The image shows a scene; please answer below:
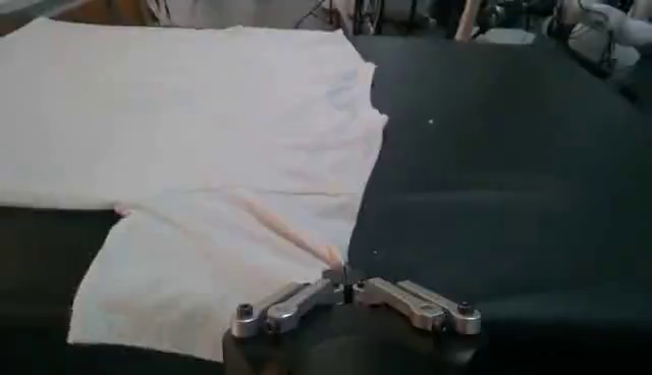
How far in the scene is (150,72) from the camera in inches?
19.26

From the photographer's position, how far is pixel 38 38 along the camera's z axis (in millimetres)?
563

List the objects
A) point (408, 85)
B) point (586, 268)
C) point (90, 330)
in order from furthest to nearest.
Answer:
point (408, 85) > point (586, 268) > point (90, 330)

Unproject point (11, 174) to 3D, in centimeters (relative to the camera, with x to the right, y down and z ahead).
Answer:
(-29.9, -1.6, 31.1)

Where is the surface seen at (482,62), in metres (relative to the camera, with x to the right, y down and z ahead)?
(0.268, -0.225, 0.573)

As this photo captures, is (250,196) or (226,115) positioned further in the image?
(226,115)

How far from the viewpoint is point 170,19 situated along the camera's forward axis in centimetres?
333.2

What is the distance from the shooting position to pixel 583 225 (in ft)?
0.975

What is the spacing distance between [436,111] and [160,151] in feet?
1.117

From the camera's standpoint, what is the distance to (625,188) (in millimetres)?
339

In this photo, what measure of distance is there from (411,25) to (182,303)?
390.6 centimetres

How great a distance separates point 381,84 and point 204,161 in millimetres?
290

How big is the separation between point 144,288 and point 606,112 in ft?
1.951

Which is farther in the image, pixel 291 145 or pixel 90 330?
pixel 291 145

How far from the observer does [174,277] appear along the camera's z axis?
0.776 feet

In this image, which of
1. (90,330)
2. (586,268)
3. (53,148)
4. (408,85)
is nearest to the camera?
(90,330)

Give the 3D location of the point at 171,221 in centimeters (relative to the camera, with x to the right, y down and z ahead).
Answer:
(-13.0, 2.4, 27.4)

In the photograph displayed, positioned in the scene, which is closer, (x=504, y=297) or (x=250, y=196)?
(x=504, y=297)

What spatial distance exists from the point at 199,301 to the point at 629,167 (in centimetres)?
45.7

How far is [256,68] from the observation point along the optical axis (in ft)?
1.687

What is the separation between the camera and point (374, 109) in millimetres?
436

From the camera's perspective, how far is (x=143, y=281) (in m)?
0.232

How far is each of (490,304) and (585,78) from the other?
20.21 inches
